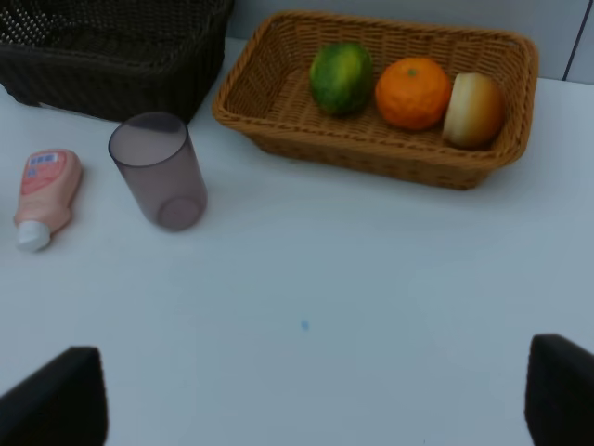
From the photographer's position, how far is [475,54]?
0.538 m

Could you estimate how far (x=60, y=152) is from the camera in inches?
20.05

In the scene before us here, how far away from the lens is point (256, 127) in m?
0.472

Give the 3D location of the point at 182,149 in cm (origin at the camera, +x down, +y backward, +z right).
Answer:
(-5.9, -42.6, -8.6)

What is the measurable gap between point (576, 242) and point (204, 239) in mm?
303

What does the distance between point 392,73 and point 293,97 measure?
108mm

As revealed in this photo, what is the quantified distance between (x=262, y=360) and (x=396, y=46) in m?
0.331

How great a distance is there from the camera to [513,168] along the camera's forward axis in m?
0.503

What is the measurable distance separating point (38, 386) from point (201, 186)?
1.255 feet

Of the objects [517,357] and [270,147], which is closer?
[517,357]

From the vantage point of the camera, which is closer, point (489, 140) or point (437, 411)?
point (437, 411)

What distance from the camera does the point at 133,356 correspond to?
41.4cm

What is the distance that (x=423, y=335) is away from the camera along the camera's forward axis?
16.11 inches

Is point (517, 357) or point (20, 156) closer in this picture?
point (517, 357)

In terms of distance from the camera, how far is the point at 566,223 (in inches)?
18.23

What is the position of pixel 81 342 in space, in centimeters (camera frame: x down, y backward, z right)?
(8.6, -42.3, -16.0)

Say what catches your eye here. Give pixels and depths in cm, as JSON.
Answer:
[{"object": "cup", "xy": [160, 170], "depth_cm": 42.0}]

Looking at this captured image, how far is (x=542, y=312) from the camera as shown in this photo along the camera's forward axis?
41.5cm
